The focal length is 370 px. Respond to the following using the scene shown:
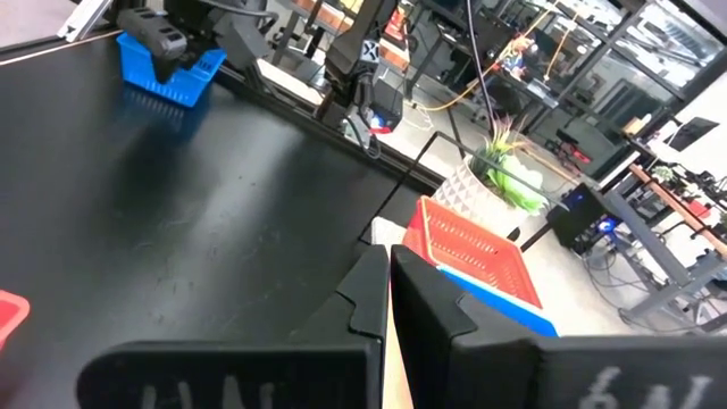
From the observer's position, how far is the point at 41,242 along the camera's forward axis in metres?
0.293

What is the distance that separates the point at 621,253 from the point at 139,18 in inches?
150.84

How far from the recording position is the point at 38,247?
0.289m

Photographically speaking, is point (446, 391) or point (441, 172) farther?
point (441, 172)

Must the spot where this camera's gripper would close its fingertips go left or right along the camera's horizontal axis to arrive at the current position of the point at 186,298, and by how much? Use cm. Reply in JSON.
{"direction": "left", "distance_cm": 16.2}

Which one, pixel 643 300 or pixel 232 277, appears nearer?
pixel 232 277

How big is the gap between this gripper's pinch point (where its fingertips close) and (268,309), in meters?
0.275

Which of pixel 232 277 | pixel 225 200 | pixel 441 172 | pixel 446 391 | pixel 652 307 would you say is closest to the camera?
pixel 446 391

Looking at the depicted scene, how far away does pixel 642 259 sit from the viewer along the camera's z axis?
3145 millimetres

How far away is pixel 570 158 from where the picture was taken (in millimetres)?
4002

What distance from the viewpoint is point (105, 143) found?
396mm

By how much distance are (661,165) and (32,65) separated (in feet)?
13.408

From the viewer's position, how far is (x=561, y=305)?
245.6 centimetres

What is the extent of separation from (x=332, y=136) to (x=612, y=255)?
11.840 ft

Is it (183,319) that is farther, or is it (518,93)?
(518,93)

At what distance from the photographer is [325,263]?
1.416 ft

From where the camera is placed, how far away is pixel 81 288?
0.933 feet

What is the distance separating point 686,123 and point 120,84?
4.370 meters

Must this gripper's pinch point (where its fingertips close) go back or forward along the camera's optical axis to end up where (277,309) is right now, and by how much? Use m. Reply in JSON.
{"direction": "forward", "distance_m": 0.248}

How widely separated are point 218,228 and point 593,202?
11.616 ft

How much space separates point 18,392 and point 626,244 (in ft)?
13.042

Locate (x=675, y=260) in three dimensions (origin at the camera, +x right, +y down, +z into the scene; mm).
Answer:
(2315, 425, 2708)

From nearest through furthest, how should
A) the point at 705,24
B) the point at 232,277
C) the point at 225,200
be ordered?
the point at 232,277
the point at 225,200
the point at 705,24

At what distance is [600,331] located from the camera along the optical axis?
247.1 cm

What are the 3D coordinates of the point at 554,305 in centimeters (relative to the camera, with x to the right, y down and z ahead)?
(126.6, 66.7, 241.4)

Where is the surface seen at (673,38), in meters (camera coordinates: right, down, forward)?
(2.906, -1.538, 3.427)

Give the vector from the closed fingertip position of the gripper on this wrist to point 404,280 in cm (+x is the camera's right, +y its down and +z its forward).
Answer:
(-0.1, -0.1, -2.4)
